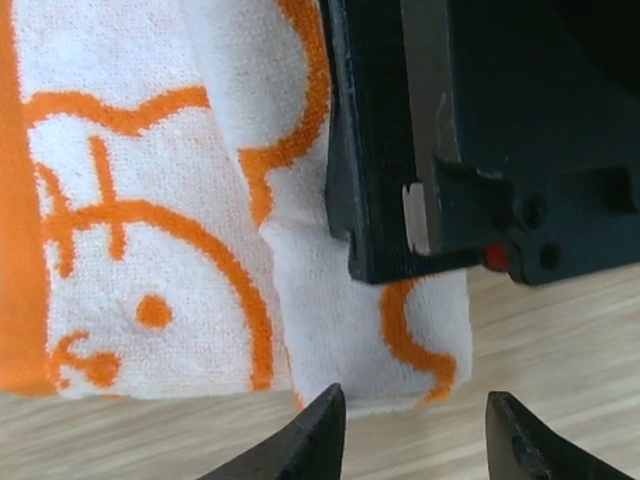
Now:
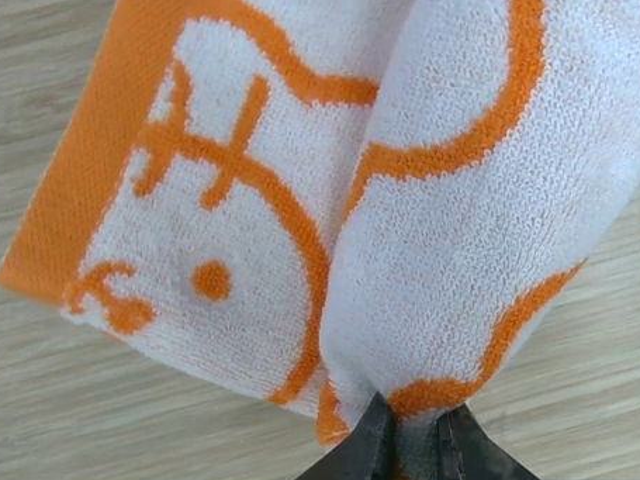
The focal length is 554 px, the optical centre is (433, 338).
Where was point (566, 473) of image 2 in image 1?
out of view
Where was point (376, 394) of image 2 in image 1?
moved
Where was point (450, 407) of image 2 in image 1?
on the gripper
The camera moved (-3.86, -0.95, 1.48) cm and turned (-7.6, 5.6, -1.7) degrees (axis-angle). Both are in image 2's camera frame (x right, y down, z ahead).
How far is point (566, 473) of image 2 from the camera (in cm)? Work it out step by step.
Match in image 1: out of view, so can't triangulate
Depth ~ 20.0 cm
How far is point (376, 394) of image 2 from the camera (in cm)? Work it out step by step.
Match in image 1: it moved, so can't triangulate
Depth ~ 13.3 cm
